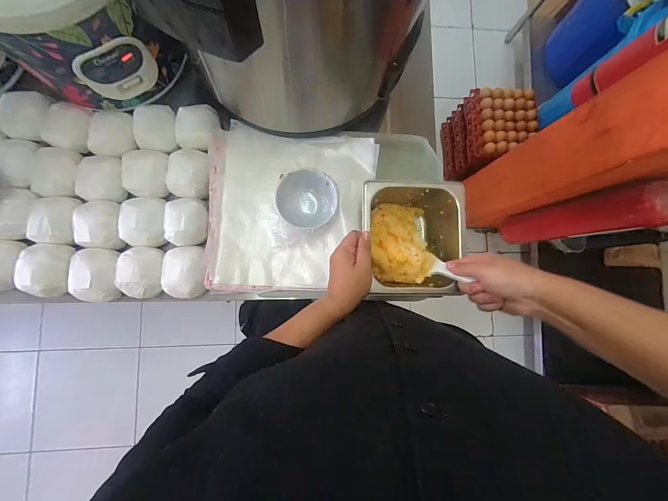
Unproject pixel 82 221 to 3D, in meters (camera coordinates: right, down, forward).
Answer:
(-0.386, -0.045, 0.453)

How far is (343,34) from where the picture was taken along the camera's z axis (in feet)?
1.32

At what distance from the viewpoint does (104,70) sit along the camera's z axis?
41.8 centimetres

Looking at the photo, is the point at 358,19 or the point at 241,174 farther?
the point at 241,174

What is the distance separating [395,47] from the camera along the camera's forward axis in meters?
0.43

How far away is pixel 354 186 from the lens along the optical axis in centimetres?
53.5

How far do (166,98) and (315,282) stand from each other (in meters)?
0.41

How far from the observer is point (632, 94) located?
0.63 metres

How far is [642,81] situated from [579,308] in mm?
637

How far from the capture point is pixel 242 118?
1.671 ft

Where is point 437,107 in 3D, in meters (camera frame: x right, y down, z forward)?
(0.528, -0.730, 1.515)

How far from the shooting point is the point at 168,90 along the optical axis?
0.51m

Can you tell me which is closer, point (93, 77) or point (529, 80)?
point (93, 77)

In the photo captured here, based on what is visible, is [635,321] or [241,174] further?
[241,174]

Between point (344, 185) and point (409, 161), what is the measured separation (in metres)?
0.13

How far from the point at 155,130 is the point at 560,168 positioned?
3.258ft

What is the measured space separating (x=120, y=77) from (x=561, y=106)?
139.6 centimetres

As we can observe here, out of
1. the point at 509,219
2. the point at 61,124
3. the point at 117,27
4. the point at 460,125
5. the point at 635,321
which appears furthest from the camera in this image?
the point at 460,125

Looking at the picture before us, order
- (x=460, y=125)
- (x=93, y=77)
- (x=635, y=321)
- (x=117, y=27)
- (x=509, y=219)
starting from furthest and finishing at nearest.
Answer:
(x=460, y=125) → (x=509, y=219) → (x=93, y=77) → (x=117, y=27) → (x=635, y=321)

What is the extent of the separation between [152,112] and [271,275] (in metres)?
0.34

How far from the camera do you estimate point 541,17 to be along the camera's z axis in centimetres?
130.8

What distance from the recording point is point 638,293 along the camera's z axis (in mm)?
1320

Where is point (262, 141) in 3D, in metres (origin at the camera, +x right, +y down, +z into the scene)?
(-0.127, -0.193, 0.521)
